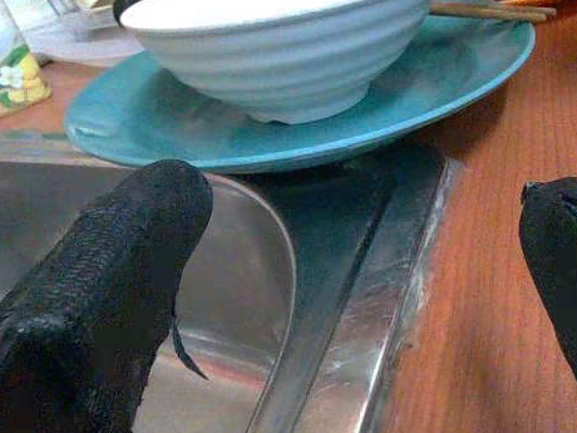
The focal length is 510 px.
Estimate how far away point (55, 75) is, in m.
0.47
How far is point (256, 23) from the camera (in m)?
0.18
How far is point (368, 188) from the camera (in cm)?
21.3
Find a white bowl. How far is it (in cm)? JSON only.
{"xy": [285, 40], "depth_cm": 19.1}
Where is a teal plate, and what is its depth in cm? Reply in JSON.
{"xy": [134, 117], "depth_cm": 26.3}
